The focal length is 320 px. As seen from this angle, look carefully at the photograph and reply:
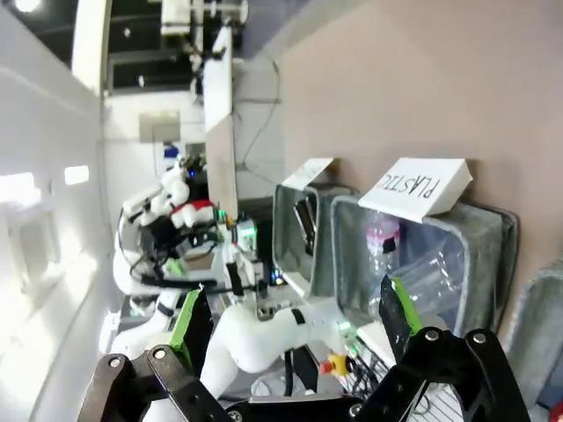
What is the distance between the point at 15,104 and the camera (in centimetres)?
200.9

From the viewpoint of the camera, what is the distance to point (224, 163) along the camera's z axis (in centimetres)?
200.4

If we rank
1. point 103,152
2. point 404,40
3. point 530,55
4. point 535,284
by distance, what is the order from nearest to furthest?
point 535,284 < point 530,55 < point 404,40 < point 103,152

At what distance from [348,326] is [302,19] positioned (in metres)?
2.64

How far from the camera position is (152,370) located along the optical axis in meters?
0.10

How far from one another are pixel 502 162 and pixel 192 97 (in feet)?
19.28

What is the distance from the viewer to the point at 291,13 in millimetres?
2676

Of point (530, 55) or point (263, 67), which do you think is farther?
point (263, 67)

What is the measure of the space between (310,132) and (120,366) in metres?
0.76

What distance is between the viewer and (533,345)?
0.24m

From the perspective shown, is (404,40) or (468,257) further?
(404,40)

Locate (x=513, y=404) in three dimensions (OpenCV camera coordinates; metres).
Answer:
(0.068, 0.055, 0.065)

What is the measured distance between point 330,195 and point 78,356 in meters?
3.56

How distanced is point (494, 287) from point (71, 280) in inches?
152.06

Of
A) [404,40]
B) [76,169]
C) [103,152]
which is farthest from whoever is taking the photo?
[103,152]

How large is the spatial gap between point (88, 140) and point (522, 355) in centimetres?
538.7

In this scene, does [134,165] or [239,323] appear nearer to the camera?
[239,323]

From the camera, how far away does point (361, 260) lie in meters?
0.56

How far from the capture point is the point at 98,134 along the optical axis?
4898 mm

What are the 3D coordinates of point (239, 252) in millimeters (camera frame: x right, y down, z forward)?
(-273, 228, 2069)

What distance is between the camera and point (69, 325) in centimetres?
271.7

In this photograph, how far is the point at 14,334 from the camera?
1676 millimetres

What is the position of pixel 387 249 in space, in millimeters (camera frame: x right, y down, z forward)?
(163, 49, 476)
